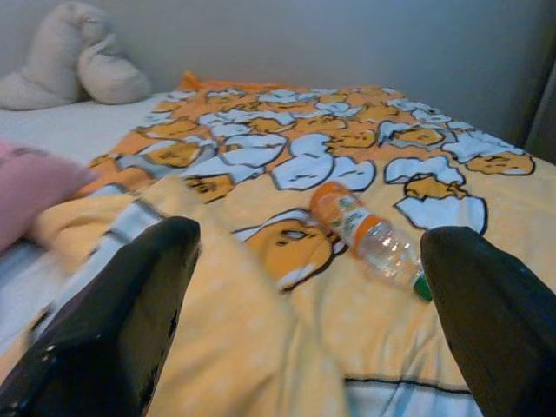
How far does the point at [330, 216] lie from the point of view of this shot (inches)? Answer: Somewhere near 16.7 in.
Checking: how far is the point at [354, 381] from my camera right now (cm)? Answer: Close to 27.1 cm.
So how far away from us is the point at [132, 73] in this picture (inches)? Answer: Maybe 45.3 in.
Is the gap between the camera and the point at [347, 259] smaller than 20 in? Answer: Yep
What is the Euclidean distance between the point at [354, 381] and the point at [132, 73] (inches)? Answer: ~46.5 in
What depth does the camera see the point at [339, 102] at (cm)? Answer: Looks like 105.4 cm.
